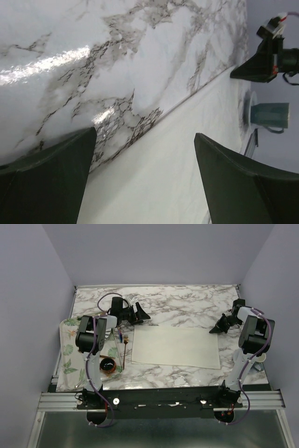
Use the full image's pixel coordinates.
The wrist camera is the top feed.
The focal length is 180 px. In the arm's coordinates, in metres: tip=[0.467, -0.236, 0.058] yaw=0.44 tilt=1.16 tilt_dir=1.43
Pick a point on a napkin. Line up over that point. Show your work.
Napkin: pixel (186, 163)
Going straight down, the gripper lands at: (113, 134)
Error right in the image: about 0.154 m
Error up in the image: about -0.062 m
Image right, in the arm's axes = (cos(yaw), sin(yaw)) = (cos(0.44), sin(0.44)) = (0.905, 0.426)
Image up, in the arm's axes = (-sin(yaw), cos(yaw)) = (-0.426, 0.905)
Move = error right * image right + error up * image up = 0.154 * (0.905, 0.426) + (-0.062) * (-0.426, 0.905) = (0.166, 0.009) m
New position = tip + move = (0.467, -0.236) + (0.166, 0.009) = (0.633, -0.227) m
Distance to move = sqrt(0.166^2 + 0.009^2) = 0.166 m
Lined up before moving (within 0.02 m)? 0.166 >= 0.02, so no
